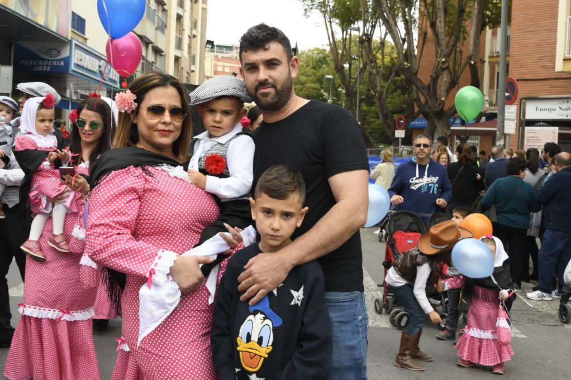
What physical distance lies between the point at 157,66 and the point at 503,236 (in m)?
38.1

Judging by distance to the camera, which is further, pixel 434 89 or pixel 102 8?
pixel 434 89

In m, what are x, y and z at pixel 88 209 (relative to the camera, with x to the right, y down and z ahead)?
(-0.82, 0.08, 2.82)

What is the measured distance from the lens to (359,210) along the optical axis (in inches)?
103

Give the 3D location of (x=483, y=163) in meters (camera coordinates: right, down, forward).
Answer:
(4.74, -0.65, 16.91)

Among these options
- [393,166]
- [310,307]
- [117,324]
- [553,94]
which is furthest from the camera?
[553,94]

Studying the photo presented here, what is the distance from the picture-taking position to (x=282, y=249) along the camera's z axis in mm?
2574

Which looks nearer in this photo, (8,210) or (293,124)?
(293,124)

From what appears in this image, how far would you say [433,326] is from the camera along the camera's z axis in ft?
25.9

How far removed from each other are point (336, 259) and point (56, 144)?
3349 millimetres

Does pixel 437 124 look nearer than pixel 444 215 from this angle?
No

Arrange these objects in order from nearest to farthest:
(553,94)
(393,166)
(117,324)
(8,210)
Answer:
(8,210), (117,324), (393,166), (553,94)

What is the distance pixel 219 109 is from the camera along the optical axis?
3002 millimetres

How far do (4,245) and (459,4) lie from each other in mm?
21041

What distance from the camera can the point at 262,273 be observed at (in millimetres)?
2523

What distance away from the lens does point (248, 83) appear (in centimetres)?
281

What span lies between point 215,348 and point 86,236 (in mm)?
679

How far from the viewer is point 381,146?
5547 centimetres

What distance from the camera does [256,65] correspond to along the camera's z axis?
9.10 ft

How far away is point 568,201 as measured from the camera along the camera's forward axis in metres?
9.55

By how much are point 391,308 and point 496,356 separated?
1.86m

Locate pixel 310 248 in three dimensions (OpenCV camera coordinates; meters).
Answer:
(0.09, 0.22, 2.57)

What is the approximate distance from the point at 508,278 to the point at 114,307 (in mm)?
4215
